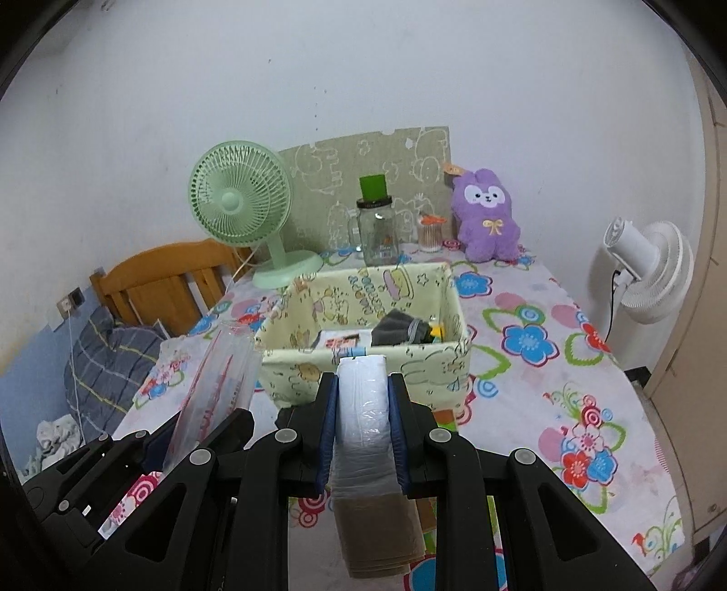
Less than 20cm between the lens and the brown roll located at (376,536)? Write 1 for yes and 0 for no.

1

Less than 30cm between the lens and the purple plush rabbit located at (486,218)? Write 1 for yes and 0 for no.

0

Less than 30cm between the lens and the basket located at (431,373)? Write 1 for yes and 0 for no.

1

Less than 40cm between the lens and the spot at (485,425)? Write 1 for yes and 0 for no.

1

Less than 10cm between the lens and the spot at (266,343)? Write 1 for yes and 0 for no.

0

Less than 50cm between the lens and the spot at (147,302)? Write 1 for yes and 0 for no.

0

